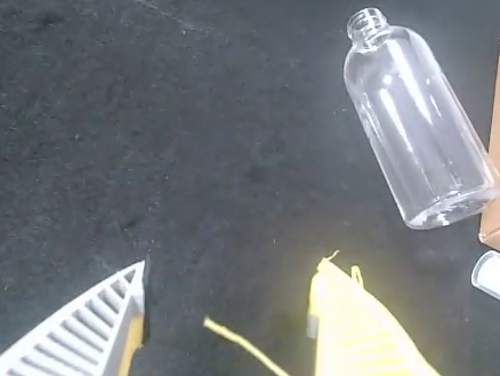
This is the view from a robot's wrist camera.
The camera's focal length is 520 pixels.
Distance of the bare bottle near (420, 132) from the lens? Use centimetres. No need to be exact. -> approx. 22 cm
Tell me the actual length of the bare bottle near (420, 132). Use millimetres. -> approx. 107 mm
